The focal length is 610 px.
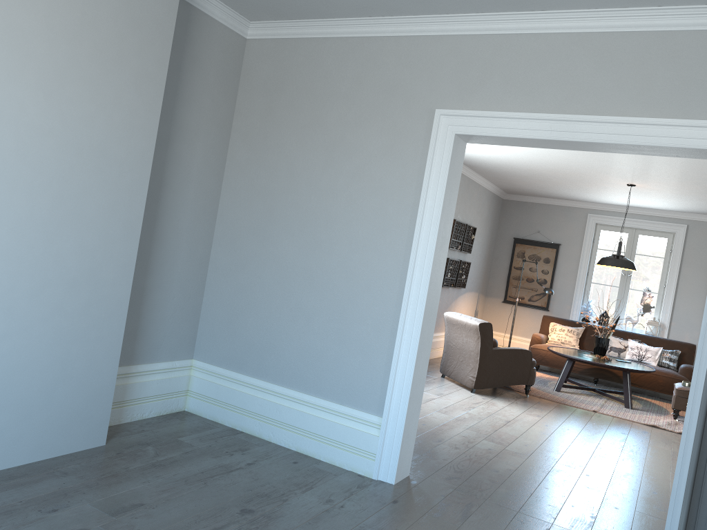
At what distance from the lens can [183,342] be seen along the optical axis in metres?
4.24

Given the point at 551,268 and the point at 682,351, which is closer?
the point at 682,351

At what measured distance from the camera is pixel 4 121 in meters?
2.65

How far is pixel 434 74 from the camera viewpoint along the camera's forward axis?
3.63 metres

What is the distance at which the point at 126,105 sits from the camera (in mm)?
3188

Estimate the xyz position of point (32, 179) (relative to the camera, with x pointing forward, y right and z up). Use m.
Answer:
(2.80, -1.47, 0.37)

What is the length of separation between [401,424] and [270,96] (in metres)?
2.32

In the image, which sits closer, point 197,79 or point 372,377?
point 372,377

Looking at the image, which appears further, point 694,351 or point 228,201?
point 694,351

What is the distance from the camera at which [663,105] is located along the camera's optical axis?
3.05 m

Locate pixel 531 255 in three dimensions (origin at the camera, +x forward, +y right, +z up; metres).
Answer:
(10.35, 3.01, 0.09)

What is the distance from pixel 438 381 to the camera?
7022mm

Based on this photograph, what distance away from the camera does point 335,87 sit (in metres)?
3.95

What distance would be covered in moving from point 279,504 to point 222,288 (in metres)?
1.69

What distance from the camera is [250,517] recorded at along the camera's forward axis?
2845mm

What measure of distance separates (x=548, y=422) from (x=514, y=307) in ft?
15.6

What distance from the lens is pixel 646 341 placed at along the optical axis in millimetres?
8936

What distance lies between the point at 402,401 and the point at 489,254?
7241 millimetres

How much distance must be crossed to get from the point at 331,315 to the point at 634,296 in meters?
7.39

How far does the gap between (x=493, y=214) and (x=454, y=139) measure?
698 centimetres

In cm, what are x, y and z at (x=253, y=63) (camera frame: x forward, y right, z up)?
(428, -70, 138)

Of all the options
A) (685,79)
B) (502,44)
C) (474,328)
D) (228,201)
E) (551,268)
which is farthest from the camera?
(551,268)

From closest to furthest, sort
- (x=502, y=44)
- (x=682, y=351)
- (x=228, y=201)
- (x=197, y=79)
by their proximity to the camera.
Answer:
(x=502, y=44) → (x=197, y=79) → (x=228, y=201) → (x=682, y=351)
